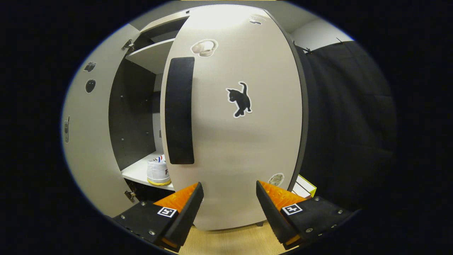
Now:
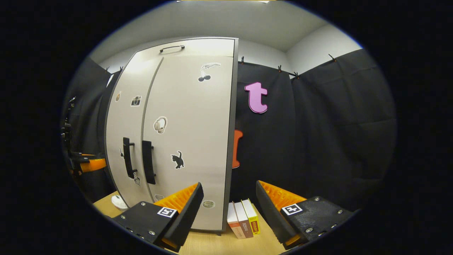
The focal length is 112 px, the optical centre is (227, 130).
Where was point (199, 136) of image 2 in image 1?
[269, 65]
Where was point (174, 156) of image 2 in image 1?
[233, 92]
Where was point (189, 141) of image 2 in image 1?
[257, 69]
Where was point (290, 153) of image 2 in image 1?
[316, 124]
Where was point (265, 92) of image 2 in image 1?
hidden
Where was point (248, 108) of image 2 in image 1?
hidden
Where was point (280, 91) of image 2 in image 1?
hidden
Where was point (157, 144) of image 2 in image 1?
[199, 72]
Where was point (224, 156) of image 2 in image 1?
[300, 96]
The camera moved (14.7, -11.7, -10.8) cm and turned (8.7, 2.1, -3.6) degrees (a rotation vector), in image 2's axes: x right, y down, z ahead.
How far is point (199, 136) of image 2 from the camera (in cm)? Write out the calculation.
Same point in image 1: (269, 65)
Lens distortion: too large to triangulate
Depth ≈ 28.4 cm
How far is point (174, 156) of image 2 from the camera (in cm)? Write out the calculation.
Same point in image 1: (233, 92)
Lens distortion: too large to triangulate
Depth ≈ 26.7 cm
